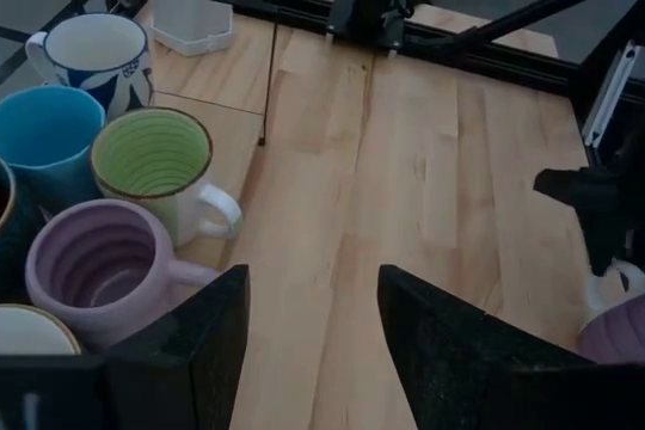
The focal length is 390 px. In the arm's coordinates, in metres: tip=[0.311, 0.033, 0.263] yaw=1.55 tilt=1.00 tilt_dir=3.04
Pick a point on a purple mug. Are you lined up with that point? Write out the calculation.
Purple mug: pixel (105, 269)
Where the gripper would land, going straight down: below the image
Gap right in the image: about -0.126 m
Gap up in the image: about 0.093 m
Image right, in the arm's axes = (cos(yaw), sin(yaw)) = (cos(1.55), sin(1.55)) = (0.021, 1.000)
Image up, in the arm's axes = (-sin(yaw), cos(yaw)) = (-1.000, 0.021)
Move = gap right * image right + gap up * image up = -0.126 * (0.021, 1.000) + 0.093 * (-1.000, 0.021) = (-0.096, -0.124) m
New position = tip + move = (0.311, 0.033) + (-0.096, -0.124) = (0.215, -0.091) m
Distance to move = sqrt((-0.096)^2 + (-0.124)^2) = 0.157 m
Lined up (within 0.02 m)? 0.157 >= 0.02, so no
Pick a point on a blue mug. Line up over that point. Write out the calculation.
Blue mug: pixel (38, 129)
Where the gripper would land, going straight down: below the image
Gap right in the image: about -0.201 m
Gap up in the image: about 0.203 m
Image right, in the arm's axes = (cos(yaw), sin(yaw)) = (cos(1.55), sin(1.55)) = (0.021, 1.000)
Image up, in the arm's axes = (-sin(yaw), cos(yaw)) = (-1.000, 0.021)
Move = gap right * image right + gap up * image up = -0.201 * (0.021, 1.000) + 0.203 * (-1.000, 0.021) = (-0.207, -0.197) m
New position = tip + move = (0.311, 0.033) + (-0.207, -0.197) = (0.104, -0.164) m
Distance to move = sqrt((-0.207)^2 + (-0.197)^2) = 0.286 m
Lined up already (within 0.02 m)? 0.286 >= 0.02, so no
